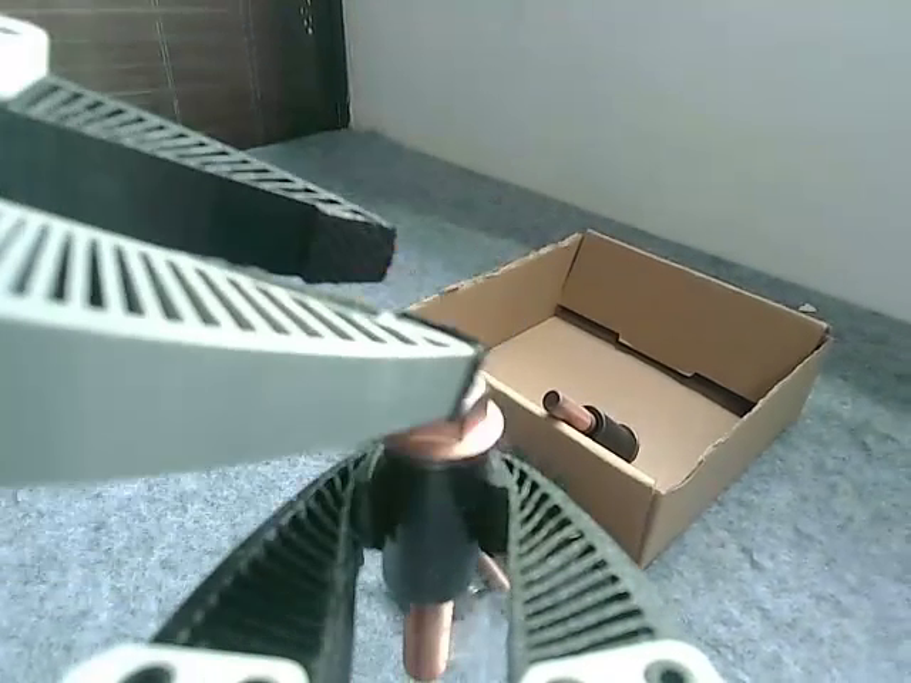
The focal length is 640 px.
Looking at the picture, what's the actual width of the cardboard box? Answer: 16.2 cm
Farther one, the cardboard box or the copper bolt near 429,622? Answer: the cardboard box
